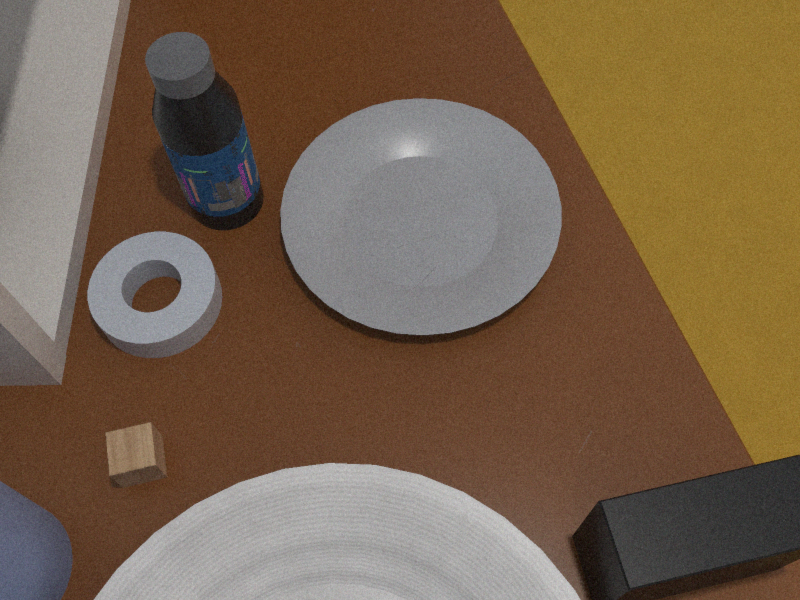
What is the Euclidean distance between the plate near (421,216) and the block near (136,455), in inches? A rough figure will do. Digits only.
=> 8
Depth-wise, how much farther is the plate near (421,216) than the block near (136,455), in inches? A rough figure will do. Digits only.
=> 3
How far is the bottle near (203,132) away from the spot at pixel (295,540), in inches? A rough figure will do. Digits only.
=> 8
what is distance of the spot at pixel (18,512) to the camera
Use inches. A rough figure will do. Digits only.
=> 14
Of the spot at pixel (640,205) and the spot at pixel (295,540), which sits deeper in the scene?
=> spot at pixel (640,205)
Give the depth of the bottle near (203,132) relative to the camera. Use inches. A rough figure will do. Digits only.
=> 17
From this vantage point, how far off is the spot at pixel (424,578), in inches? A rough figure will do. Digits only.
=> 16
